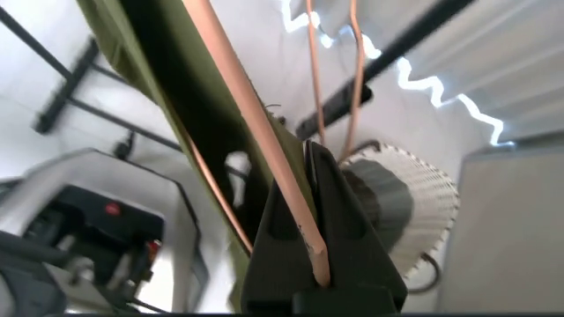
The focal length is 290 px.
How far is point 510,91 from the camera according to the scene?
1163 mm

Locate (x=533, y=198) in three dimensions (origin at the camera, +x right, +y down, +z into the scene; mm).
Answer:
(915, 144, 1016)

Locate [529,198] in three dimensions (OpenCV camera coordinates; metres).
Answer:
(0.912, 0.146, 1.031)

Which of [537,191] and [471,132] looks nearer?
[537,191]

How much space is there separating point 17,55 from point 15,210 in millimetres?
610

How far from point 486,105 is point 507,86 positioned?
0.16 meters

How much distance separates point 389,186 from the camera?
93.6cm

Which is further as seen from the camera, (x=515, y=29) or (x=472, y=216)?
(x=472, y=216)

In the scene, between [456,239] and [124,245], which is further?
[456,239]

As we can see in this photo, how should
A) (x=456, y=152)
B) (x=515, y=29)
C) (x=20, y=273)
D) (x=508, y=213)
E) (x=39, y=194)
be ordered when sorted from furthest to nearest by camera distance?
(x=456, y=152) → (x=508, y=213) → (x=515, y=29) → (x=39, y=194) → (x=20, y=273)

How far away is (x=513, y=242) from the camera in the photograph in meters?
1.02

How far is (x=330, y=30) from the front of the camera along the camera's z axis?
120.2 centimetres

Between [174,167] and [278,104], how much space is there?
0.47 meters

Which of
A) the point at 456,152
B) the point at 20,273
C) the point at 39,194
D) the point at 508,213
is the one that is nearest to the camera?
the point at 20,273

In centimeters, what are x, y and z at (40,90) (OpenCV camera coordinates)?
(-80.4, -23.0, 94.4)

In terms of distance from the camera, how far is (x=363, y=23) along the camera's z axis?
3.870 feet

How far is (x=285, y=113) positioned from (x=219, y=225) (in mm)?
503

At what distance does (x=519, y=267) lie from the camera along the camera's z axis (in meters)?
0.97

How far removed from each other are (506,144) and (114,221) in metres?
1.60

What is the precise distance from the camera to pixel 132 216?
0.74 m

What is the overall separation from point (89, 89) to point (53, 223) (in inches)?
19.92

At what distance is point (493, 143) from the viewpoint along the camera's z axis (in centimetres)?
137.5

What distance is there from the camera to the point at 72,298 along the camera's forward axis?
29.8cm
